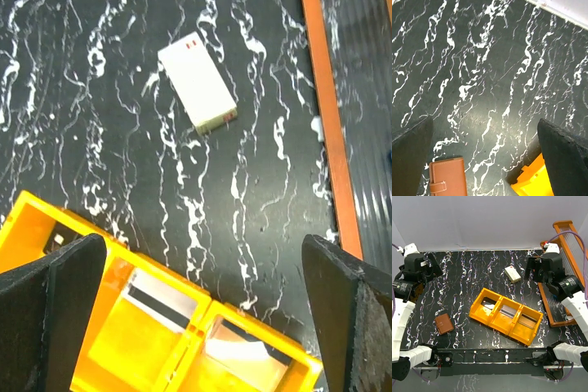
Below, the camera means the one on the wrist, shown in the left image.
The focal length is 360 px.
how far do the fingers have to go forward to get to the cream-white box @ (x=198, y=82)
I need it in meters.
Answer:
0.30 meters
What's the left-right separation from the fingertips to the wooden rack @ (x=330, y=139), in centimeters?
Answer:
right by 14 centimeters
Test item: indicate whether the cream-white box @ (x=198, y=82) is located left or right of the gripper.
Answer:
left
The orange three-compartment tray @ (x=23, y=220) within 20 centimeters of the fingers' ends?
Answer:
no
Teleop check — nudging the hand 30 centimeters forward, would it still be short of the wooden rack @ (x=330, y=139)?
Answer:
no
